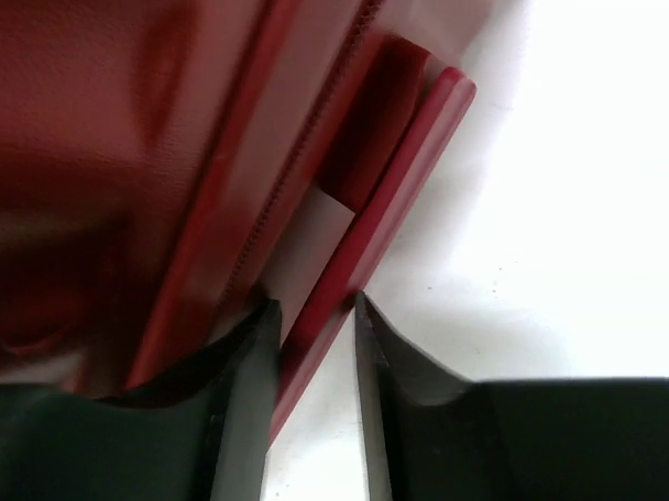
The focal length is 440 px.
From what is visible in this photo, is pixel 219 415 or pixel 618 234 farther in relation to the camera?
pixel 618 234

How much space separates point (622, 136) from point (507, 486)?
0.179 meters

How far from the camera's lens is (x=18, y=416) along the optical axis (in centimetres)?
3.2

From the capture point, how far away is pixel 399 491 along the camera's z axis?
0.063m

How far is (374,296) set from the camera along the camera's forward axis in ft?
0.736

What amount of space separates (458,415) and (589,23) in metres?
0.185

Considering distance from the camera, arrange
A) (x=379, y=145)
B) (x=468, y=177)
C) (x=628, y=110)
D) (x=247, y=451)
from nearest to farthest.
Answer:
(x=247, y=451) < (x=379, y=145) < (x=628, y=110) < (x=468, y=177)

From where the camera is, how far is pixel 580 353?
0.185 m

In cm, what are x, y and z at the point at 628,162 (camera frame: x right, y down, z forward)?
(11.3, -3.4, 16.6)

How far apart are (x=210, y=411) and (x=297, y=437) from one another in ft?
0.733

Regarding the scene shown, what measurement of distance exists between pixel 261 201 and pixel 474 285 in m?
0.117

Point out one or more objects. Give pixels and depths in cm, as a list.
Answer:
- thin red side handle [402,180]: 13.1 cm

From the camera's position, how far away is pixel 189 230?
0.122 m

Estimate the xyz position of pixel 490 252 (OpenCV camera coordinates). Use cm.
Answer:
(7.0, 0.1, 19.5)

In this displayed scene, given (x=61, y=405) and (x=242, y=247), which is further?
(x=242, y=247)

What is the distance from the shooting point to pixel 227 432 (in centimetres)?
7.0

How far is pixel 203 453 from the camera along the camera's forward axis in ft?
0.198

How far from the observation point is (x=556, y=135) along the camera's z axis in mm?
176
